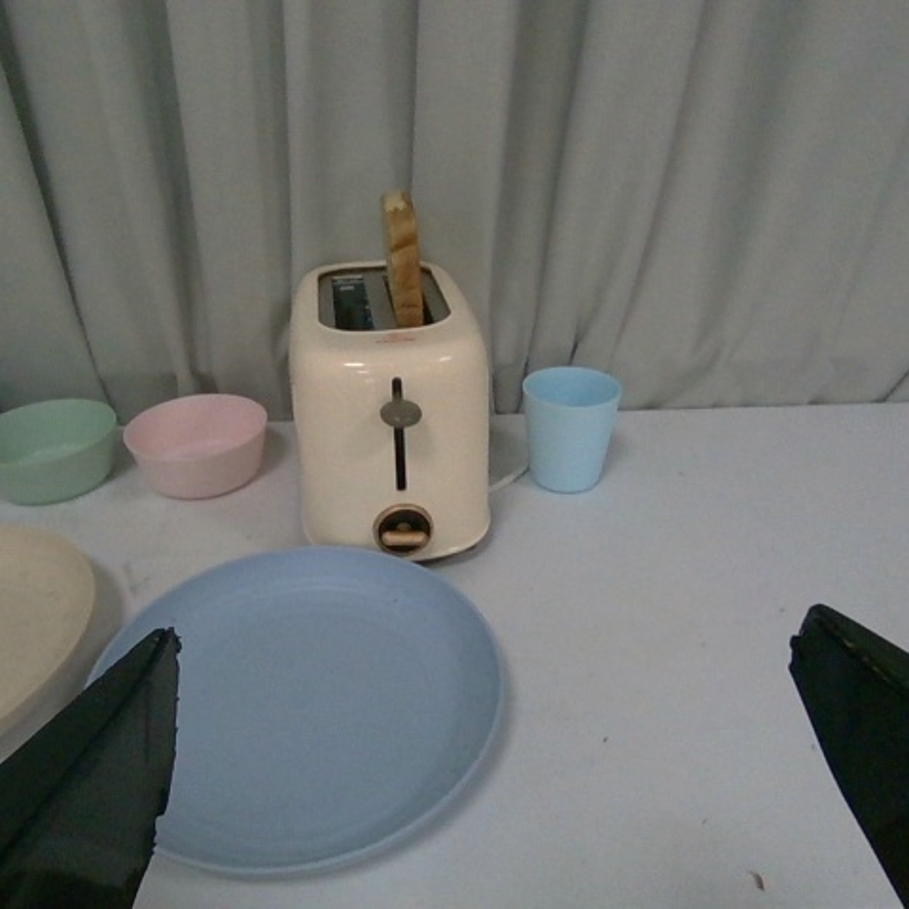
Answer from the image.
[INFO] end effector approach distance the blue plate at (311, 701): 22 cm
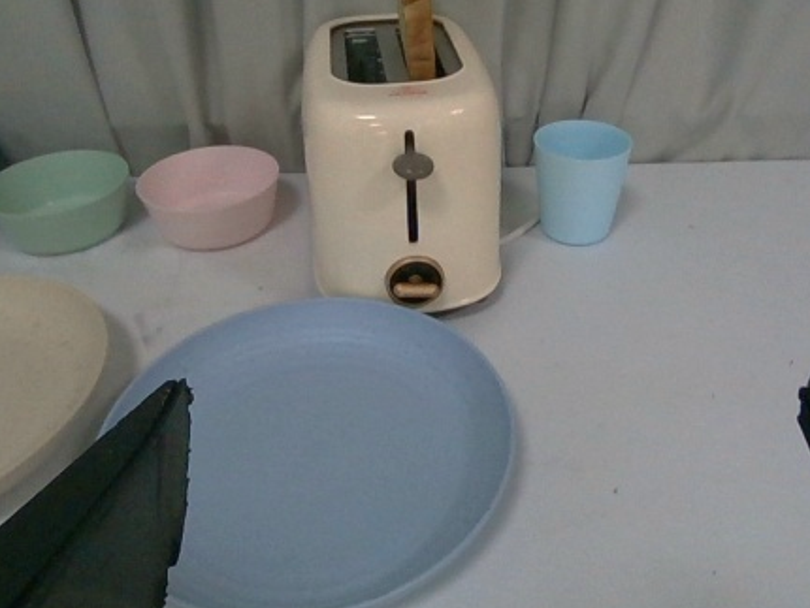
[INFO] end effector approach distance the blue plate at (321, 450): 23 cm
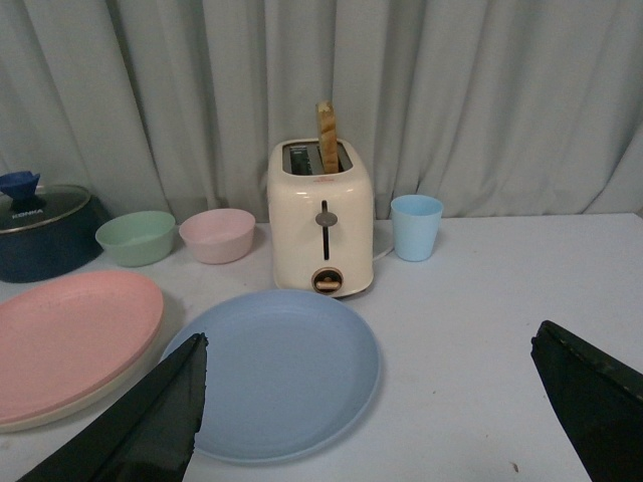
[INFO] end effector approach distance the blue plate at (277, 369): 23 cm
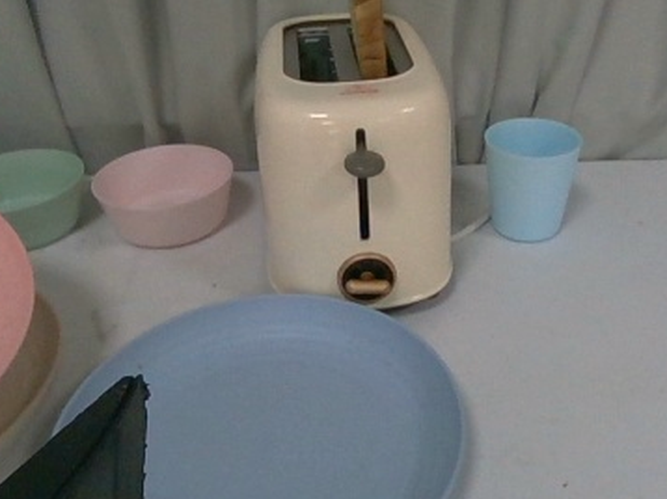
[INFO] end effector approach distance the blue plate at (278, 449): 22 cm
